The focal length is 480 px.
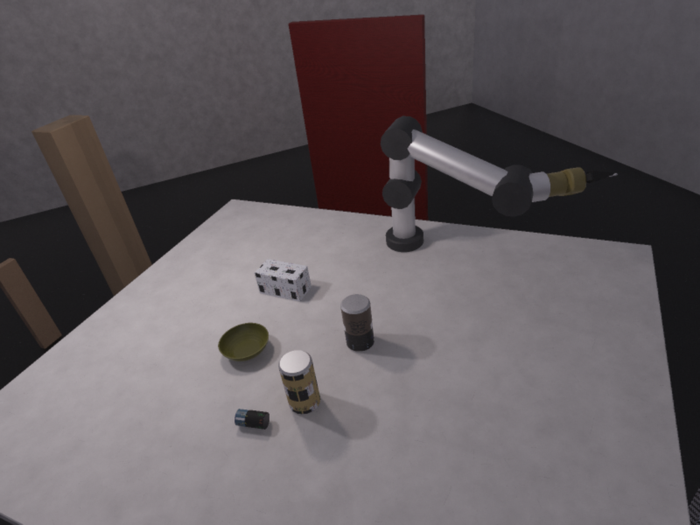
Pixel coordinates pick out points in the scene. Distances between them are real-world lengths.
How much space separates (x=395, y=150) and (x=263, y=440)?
2.479ft

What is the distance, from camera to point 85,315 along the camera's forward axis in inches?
102.04

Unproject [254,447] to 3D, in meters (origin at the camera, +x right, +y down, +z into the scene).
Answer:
(-0.183, 0.354, 0.916)

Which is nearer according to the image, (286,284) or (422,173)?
(286,284)

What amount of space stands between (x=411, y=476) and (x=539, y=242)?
80.9cm

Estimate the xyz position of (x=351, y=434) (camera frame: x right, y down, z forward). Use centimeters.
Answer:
(0.3, 32.9, 91.7)

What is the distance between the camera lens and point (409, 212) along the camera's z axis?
4.427 feet

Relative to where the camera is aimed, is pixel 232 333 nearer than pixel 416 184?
Yes

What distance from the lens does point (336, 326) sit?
46.05 inches

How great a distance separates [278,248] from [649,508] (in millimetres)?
1104

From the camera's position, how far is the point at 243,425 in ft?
3.092

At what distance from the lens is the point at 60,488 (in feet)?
2.917

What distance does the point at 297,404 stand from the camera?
0.946 m

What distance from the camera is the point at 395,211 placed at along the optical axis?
1.355 meters

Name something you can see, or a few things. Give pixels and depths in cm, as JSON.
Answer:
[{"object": "box", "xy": [283, 280], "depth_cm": 124.2}, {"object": "battery", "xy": [252, 418], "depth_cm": 93.5}, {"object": "can", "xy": [357, 322], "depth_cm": 103.6}]

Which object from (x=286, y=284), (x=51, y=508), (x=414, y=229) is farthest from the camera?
(x=414, y=229)

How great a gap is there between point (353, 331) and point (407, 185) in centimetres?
44.8

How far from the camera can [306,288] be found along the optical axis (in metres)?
1.287
